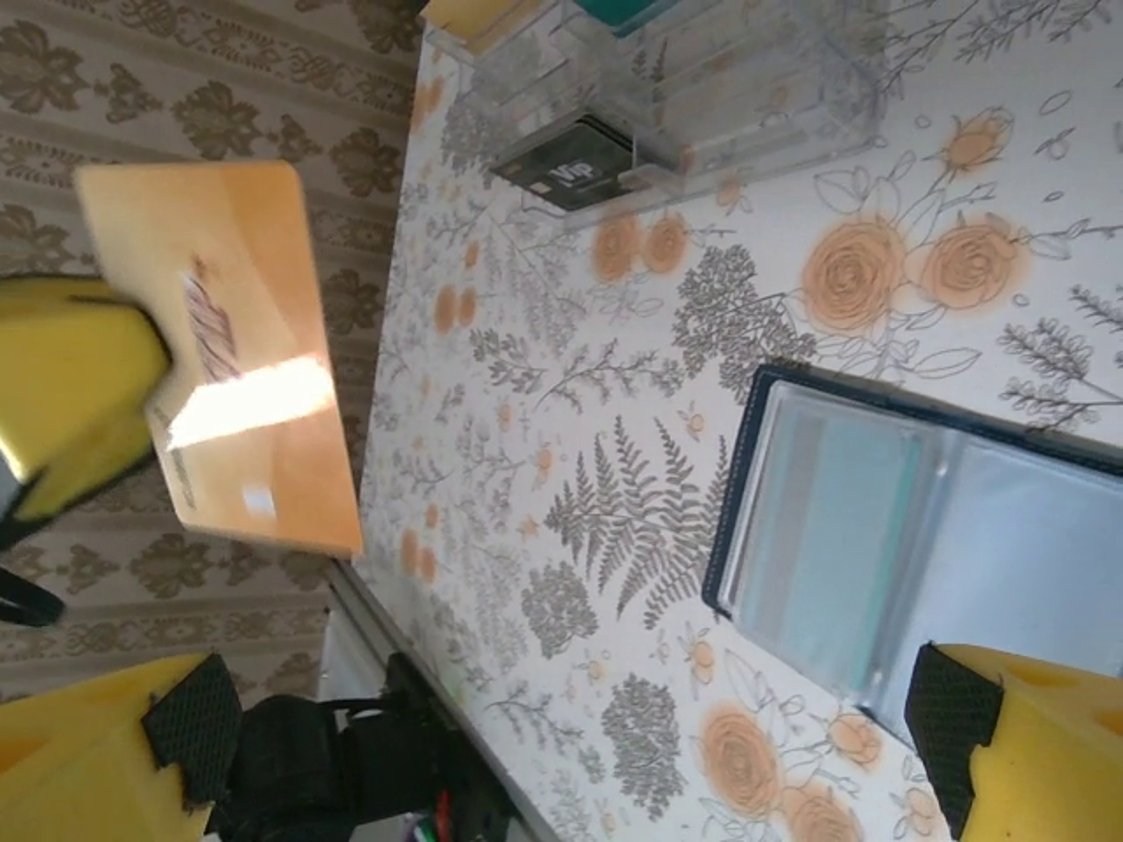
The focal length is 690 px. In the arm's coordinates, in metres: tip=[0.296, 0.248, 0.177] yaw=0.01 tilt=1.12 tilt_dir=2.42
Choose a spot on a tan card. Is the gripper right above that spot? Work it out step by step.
Tan card: pixel (204, 241)
Where the gripper would land: (1068, 616)
Error right in the picture ≈ -0.060 m
Error up in the picture ≈ 0.080 m
Picture right, in the arm's axes = (cos(yaw), sin(yaw)) = (cos(0.01), sin(0.01)) = (1.000, 0.010)
Picture up, in the arm's axes = (-sin(yaw), cos(yaw)) = (-0.010, 1.000)
Move = error right × picture right + error up × picture up = -0.060 × (1.000, 0.010) + 0.080 × (-0.010, 1.000) = (-0.061, 0.079) m
Goal = tip + move = (0.296, 0.248) + (-0.061, 0.079) = (0.235, 0.327) m
Distance to move = √((-0.061)² + 0.079²) = 0.100 m
Lined up (within 0.02 m)? 0.100 ≥ 0.02, so no
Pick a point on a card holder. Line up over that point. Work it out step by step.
Card holder: pixel (895, 521)
Where the gripper would land: (1068, 616)
Error right in the picture ≈ -0.044 m
Error up in the picture ≈ 0.027 m
Picture right, in the arm's axes = (cos(yaw), sin(yaw)) = (cos(0.01), sin(0.01)) = (1.000, 0.010)
Picture up, in the arm's axes = (-sin(yaw), cos(yaw)) = (-0.010, 1.000)
Move = error right × picture right + error up × picture up = -0.044 × (1.000, 0.010) + 0.027 × (-0.010, 1.000) = (-0.044, 0.027) m
Goal = tip + move = (0.296, 0.248) + (-0.044, 0.027) = (0.252, 0.275) m
Distance to move = √((-0.044)² + 0.027²) = 0.052 m
Lined up already (within 0.02 m)? 0.052 ≥ 0.02, so no
